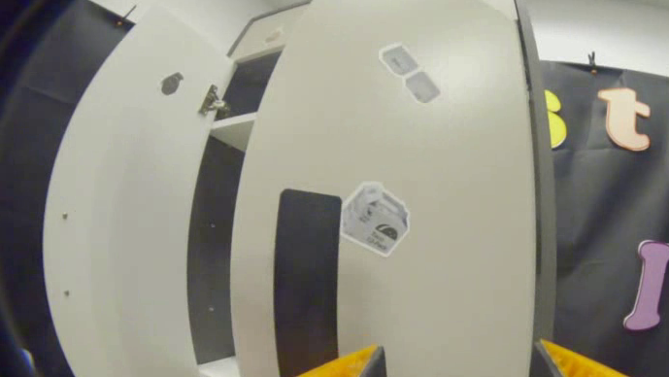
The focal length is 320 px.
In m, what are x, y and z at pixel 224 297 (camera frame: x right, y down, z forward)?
(-0.219, 0.210, 0.522)

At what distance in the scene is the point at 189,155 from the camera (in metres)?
0.466

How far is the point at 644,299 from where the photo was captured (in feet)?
1.546

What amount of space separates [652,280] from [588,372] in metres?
0.869

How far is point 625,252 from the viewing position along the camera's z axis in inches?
21.60

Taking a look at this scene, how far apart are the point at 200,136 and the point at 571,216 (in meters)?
0.909

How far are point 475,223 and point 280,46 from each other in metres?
0.461

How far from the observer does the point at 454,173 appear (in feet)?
0.865

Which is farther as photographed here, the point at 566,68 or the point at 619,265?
the point at 566,68

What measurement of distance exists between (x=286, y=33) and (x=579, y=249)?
91.1 cm

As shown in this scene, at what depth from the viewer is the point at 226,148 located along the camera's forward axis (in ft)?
1.805

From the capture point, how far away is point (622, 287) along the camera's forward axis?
1.715 feet

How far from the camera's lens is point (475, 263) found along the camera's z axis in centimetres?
24.1

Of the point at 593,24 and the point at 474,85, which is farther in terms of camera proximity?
the point at 593,24

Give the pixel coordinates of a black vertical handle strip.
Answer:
[308,269]

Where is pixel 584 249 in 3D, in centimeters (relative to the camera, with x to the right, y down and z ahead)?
(65.9, 17.6, 62.1)

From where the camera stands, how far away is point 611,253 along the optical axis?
57.3 cm

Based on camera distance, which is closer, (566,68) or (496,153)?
(496,153)
